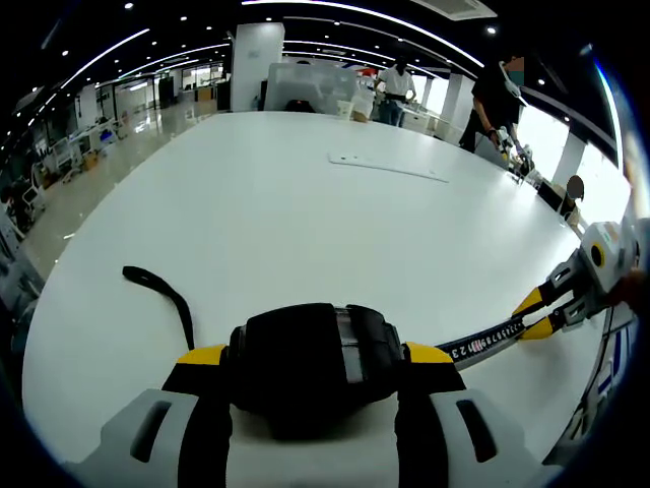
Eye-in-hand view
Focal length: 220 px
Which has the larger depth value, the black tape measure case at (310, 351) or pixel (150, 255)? Pixel (150, 255).
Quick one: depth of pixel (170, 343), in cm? 12.6 cm.
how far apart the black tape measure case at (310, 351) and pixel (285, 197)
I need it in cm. 24.6 cm.
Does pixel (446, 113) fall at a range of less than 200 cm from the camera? Nope.
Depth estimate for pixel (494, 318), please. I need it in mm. 178 mm.
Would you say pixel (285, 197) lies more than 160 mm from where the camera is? Yep.
